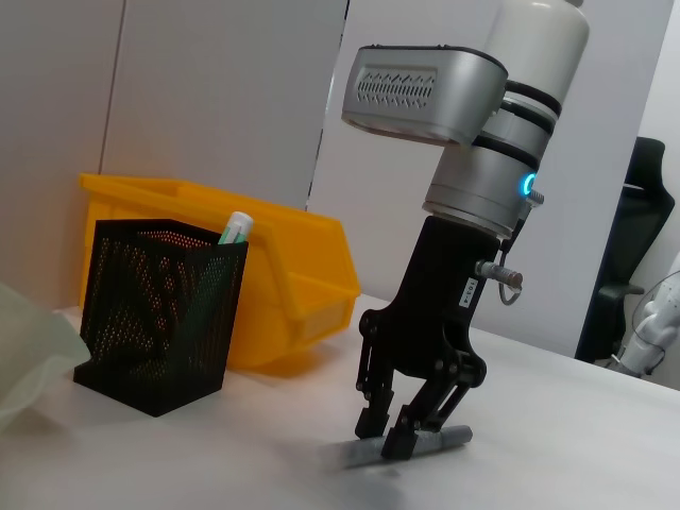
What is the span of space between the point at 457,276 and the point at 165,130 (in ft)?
1.271

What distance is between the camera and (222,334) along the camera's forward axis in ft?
1.470

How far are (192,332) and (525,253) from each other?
0.564 m

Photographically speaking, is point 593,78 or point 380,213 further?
point 380,213

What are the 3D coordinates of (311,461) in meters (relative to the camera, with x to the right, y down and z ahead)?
(-0.012, 0.123, 0.391)

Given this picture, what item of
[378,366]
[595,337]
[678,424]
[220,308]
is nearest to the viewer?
[378,366]

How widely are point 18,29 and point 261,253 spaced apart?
235mm

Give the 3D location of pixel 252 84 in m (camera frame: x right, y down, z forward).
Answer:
(-0.091, -0.197, 0.738)

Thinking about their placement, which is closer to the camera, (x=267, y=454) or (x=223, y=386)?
(x=267, y=454)

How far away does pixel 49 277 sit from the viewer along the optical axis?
21.70 inches

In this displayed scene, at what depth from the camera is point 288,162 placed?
2.824ft

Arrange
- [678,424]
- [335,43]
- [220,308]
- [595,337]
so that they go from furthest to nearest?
[595,337] > [335,43] > [678,424] > [220,308]

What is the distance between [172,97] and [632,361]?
1.746 m

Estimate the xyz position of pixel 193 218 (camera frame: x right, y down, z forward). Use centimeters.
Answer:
(-10.7, -3.1, 50.2)

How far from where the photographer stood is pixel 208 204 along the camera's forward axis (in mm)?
646

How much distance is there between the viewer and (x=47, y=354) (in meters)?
0.364

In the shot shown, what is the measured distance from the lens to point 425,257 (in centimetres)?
35.9

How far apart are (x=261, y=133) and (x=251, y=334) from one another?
354 millimetres

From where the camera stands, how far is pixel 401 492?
378mm

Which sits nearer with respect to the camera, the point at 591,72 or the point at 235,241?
the point at 235,241

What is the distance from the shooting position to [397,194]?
90.2 centimetres

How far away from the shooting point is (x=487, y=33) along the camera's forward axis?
2.761 ft

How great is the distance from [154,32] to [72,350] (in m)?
0.342
